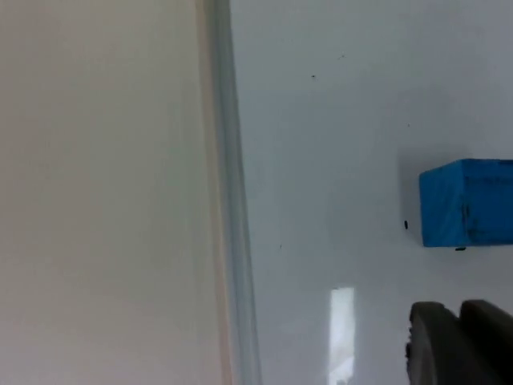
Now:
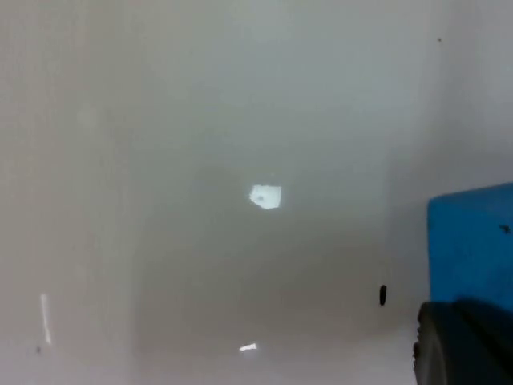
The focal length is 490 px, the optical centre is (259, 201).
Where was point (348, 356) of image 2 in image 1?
[396, 250]
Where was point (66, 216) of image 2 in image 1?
[283, 196]
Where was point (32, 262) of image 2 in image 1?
[274, 213]
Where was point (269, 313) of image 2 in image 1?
[359, 231]
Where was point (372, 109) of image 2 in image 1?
[385, 150]
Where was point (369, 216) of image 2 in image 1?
[393, 191]
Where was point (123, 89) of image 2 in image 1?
[296, 153]
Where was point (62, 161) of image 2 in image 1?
[280, 178]
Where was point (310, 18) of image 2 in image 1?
[355, 122]
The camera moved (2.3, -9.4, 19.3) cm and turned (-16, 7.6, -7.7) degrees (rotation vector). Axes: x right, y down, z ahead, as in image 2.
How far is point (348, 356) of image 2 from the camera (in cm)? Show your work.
Match in image 1: (396, 250)
Lens distortion: small
Corrected for the turn = (396, 250) rotated by (16, -7.6, 7.7) degrees = (330, 126)
Disparity in y = 126 - 356 = -230 px
Pixels from centre = 126 - 201 = -75 px
Depth = (focal length * move down - pixels from centre * move ahead) / disparity = (490 * (-9.4) - (-75) * 19.3) / (-230) = (-4606 - (-1447.5)) / (-230) = -3158.5 / (-230) = 13.7 cm
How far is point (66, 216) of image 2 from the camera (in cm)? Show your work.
Match in image 1: (283, 196)
Lens distortion: small
Corrected for the turn = (283, 196) rotated by (16, -7.6, 7.7) degrees = (227, 54)
Disparity in y = 54 - 216 = -162 px
Pixels from centre = 54 - 201 = -147 px
Depth = (focal length * move down - pixels from centre * move ahead) / disparity = (490 * (-9.4) - (-147) * 19.3) / (-162) = (-4606 - (-2837.1)) / (-162) = -1768.9 / (-162) = 10.9 cm
